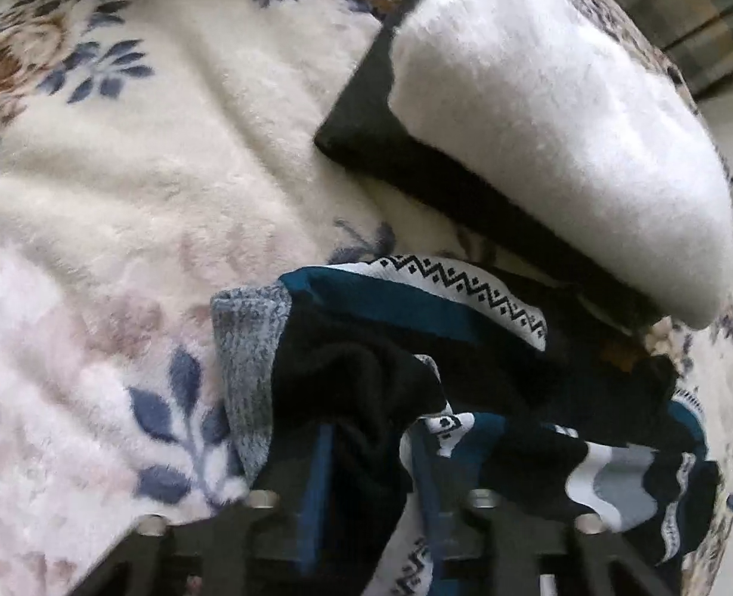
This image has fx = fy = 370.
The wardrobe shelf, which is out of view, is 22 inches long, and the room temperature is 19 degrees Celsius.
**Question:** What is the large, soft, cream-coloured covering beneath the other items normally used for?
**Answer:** Keeping a person warm in bed

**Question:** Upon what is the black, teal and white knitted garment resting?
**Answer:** The knitted garment is resting on a cream-coloured blanket.

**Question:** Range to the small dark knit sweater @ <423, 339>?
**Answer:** 14.8 cm.

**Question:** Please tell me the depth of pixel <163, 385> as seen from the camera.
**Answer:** 11.8 cm.

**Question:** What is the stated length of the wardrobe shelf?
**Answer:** The wardrobe shelf is stated to be 22 inches long.

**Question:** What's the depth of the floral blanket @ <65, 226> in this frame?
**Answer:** 11.5 cm.

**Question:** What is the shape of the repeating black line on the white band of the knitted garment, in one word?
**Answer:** Zigzag

